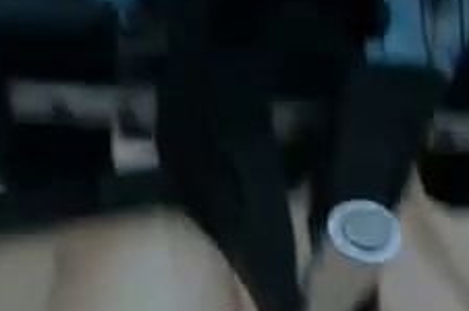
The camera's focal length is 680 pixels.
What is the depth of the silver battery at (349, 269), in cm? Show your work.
Actual size: about 1.4 cm
Edge pixels: (313, 255), (377, 280)
Size in pixels = sqrt((377 - 313)^2 + (280 - 255)^2) = 69 px
Depth = focal length * actual size / size in pixels = 680 * 1.4 / 69 = 13.8 cm
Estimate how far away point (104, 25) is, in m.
0.191
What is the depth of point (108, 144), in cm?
22.4
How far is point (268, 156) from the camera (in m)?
0.172
